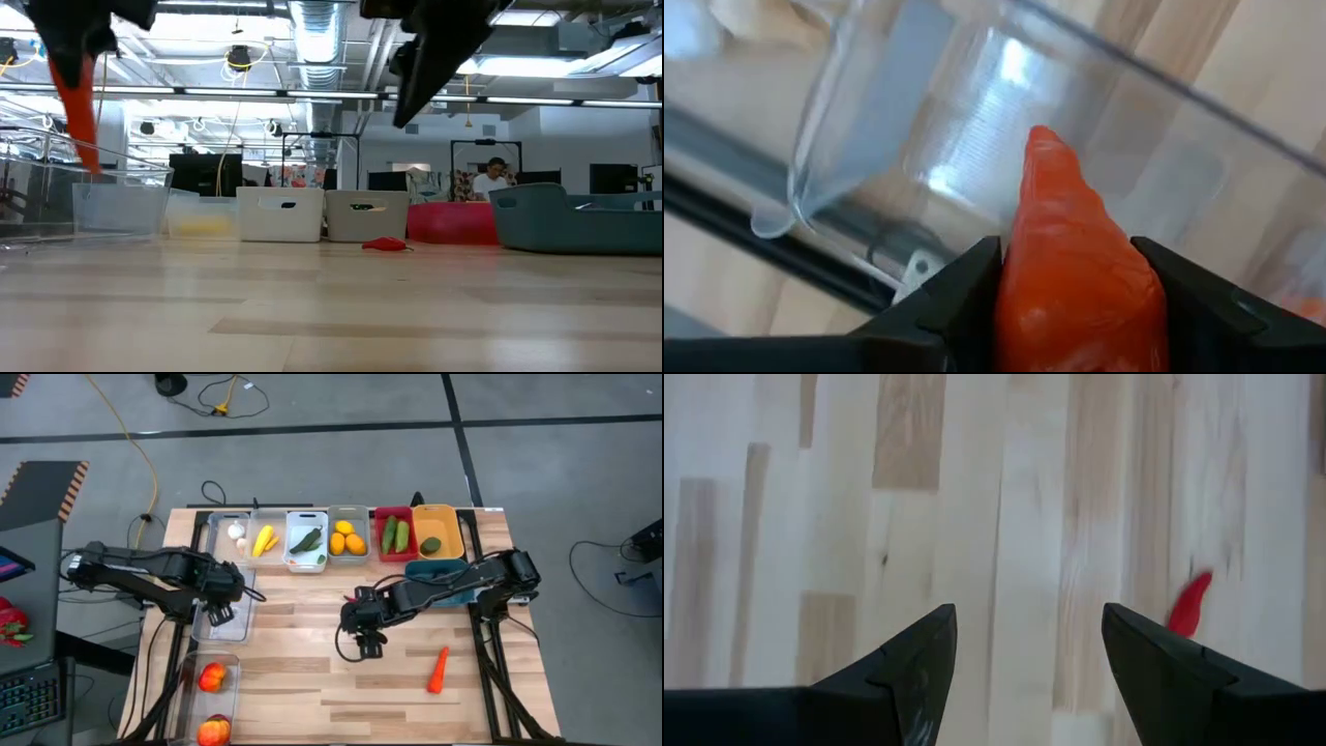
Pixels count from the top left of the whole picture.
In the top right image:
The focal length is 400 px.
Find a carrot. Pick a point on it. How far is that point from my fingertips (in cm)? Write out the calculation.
Where the fingertips would meet: at (1067, 257), depth ≈ 11.0 cm
Carrot: at (1078, 269), depth ≈ 7.9 cm
Forward = object depth − fingertip depth = 7.9 − 11.0 = -3.1 cm
Right of the fingertips ≈ -0.1 cm
Down from the fingertips ≈ -0.3 cm
Distance = √(forward² + right² + down²) = √((-3.1)² + (-0.1)² + (-0.3)²) = 3.1 cm
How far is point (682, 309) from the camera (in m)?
0.365
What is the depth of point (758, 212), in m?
0.251
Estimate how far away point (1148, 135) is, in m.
0.274
